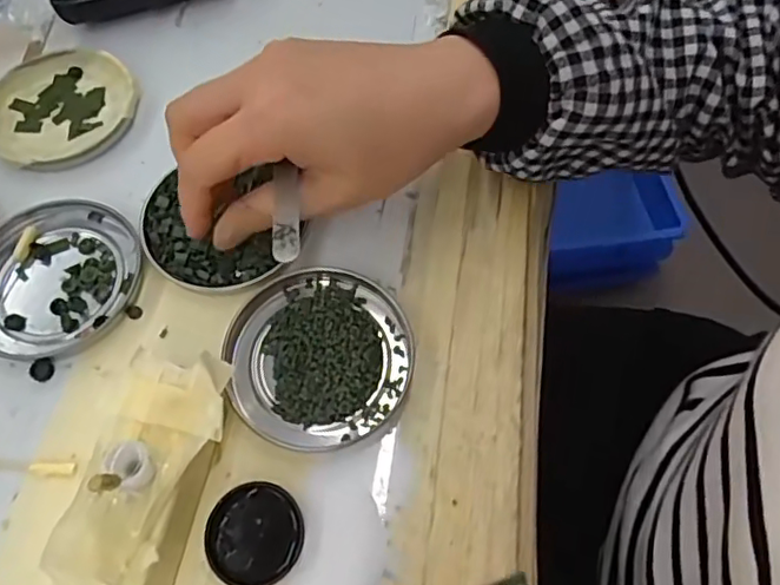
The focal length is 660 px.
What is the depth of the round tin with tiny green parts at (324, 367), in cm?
28.4
